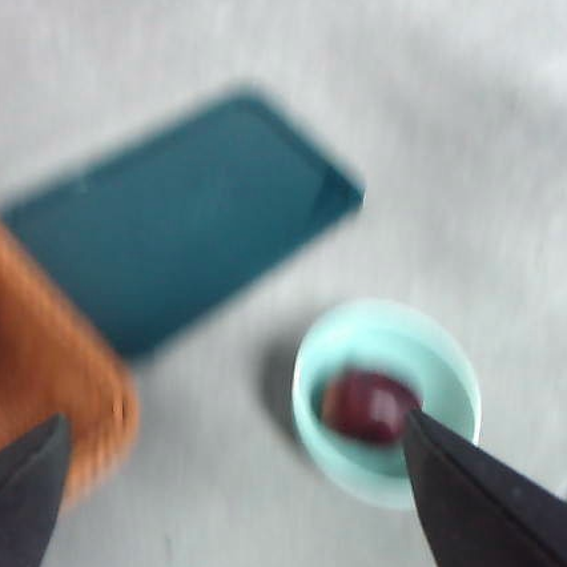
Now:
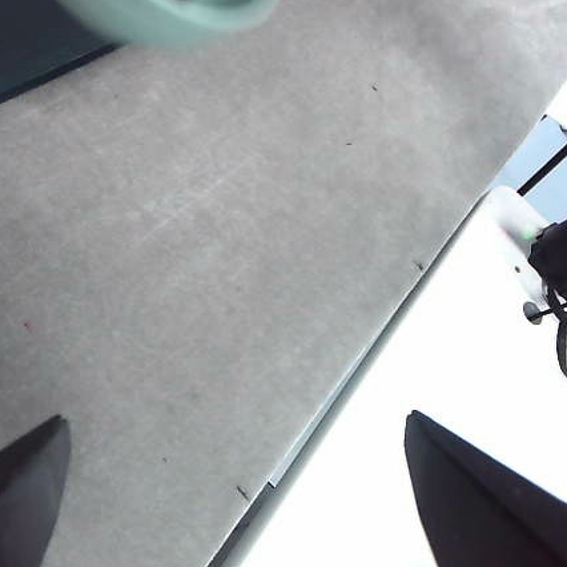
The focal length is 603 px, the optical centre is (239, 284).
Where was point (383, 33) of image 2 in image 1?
[545, 198]
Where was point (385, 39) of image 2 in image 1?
[547, 203]
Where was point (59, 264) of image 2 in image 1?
[251, 463]
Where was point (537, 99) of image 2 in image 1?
out of view
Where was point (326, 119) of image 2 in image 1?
[488, 296]
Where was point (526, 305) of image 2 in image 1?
out of view
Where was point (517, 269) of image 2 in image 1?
out of view
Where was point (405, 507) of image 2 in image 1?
out of view
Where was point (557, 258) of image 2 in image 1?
out of view
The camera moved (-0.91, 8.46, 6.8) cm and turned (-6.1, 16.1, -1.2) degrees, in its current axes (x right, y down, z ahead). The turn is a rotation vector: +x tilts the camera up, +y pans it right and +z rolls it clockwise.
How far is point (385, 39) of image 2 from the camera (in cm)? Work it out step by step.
Match in image 1: (547, 203)
Lens distortion: small
Corrected for the turn = (547, 203) rotated by (6.1, -16.1, 1.2) degrees = (361, 151)
Parallax in y = 151 - 39 = 112 px
Pixels from centre = 151 - 284 = -133 px
Depth = (focal length * move down - pixels from centre * move ahead) / parallax = (603 * 8.46 - (-133) * 6.8) / 112 = (5101.38 - (-904.4)) / 112 = 6005.78 / 112 = 53.6 cm
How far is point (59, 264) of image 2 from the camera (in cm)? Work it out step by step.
Match in image 1: (251, 463)
Lens distortion: small
Corrected for the turn = (251, 463) rotated by (6.1, -16.1, 1.2) degrees = (76, 398)
Parallax in y = 398 - 264 = 134 px
Pixels from centre = 398 - 284 = 114 px
Depth = (focal length * move down - pixels from centre * move ahead) / parallax = (603 * 8.46 - 114 * 6.8) / 134 = (5101.38 - 775.2) / 134 = 4326.18 / 134 = 32.3 cm
